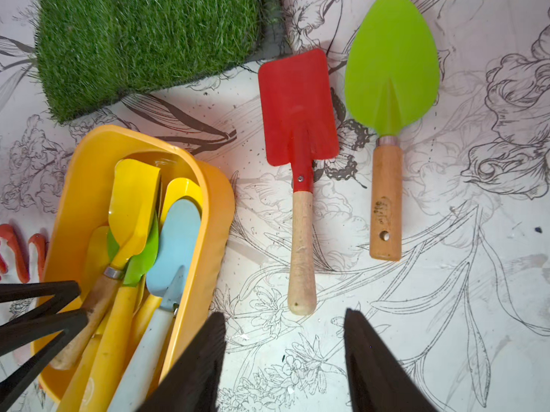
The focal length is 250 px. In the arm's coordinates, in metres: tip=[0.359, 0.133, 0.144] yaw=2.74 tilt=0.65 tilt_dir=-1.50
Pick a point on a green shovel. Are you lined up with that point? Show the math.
Green shovel: pixel (391, 67)
Where the gripper would land if it went straight down: (336, 261)
Error right in the picture: about 0.049 m
Error up in the picture: about 0.149 m
Picture right, in the arm's axes = (cos(yaw), sin(yaw)) = (cos(2.74), sin(2.74)) = (-0.920, 0.391)
Picture up, in the arm's axes = (-sin(yaw), cos(yaw)) = (-0.391, -0.920)
Move = error right * picture right + error up * picture up = 0.049 * (-0.920, 0.391) + 0.149 * (-0.391, -0.920) = (-0.103, -0.118) m
Target = tip + move = (0.359, 0.133) + (-0.103, -0.118) = (0.256, 0.015) m
Distance to move = sqrt((-0.103)^2 + (-0.118)^2) = 0.157 m
Lined up (within 0.02 m)? 0.157 >= 0.02, so no
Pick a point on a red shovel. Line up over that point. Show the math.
Red shovel: pixel (295, 106)
Where the gripper would land if it went straight down: (336, 261)
Error right in the picture: about -0.031 m
Error up in the picture: about 0.128 m
Picture right, in the arm's axes = (cos(yaw), sin(yaw)) = (cos(2.74), sin(2.74)) = (-0.920, 0.391)
Picture up, in the arm's axes = (-sin(yaw), cos(yaw)) = (-0.391, -0.920)
Move = error right * picture right + error up * picture up = -0.031 * (-0.920, 0.391) + 0.128 * (-0.391, -0.920) = (-0.022, -0.130) m
Target = tip + move = (0.359, 0.133) + (-0.022, -0.130) = (0.337, 0.003) m
Distance to move = sqrt((-0.022)^2 + (-0.130)^2) = 0.132 m
Lined up to begin with (within 0.02 m)? 0.132 >= 0.02, so no
